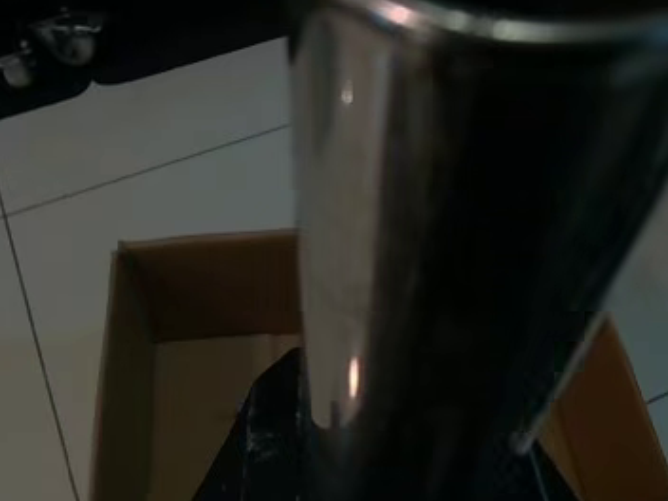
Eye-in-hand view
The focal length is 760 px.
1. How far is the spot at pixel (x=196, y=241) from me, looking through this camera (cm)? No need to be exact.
64 cm.
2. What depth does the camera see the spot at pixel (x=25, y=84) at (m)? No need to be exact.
1.00 m.
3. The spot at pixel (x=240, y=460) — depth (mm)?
72 mm.
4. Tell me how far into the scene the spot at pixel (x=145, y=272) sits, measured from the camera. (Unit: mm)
664 mm.
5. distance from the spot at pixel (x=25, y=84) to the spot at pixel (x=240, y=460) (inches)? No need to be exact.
41 in.
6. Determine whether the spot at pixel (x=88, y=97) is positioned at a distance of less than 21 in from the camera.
No.
